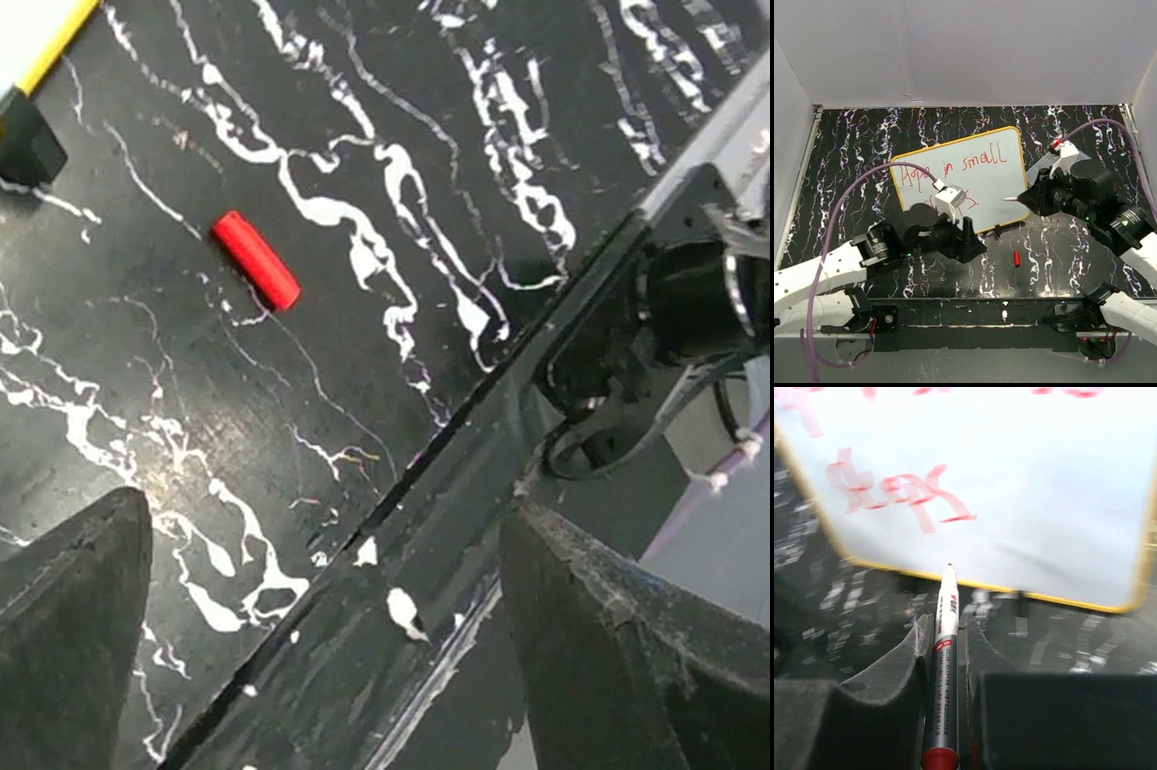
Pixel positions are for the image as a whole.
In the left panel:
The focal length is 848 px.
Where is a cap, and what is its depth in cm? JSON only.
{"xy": [257, 258], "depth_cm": 32.6}
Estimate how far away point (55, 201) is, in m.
0.297
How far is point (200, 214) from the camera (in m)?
0.325
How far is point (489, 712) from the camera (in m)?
0.373
